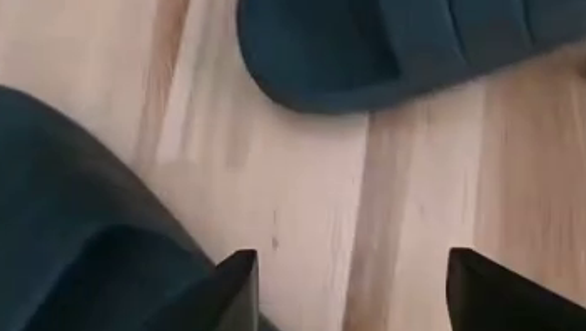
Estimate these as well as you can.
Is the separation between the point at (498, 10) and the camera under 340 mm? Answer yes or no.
Yes.

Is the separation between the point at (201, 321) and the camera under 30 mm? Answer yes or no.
No.

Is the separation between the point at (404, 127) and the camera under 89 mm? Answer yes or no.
No.

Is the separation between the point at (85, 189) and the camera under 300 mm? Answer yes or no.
Yes.

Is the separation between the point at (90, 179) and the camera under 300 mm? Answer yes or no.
Yes.

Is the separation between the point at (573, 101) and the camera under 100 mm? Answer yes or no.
No.

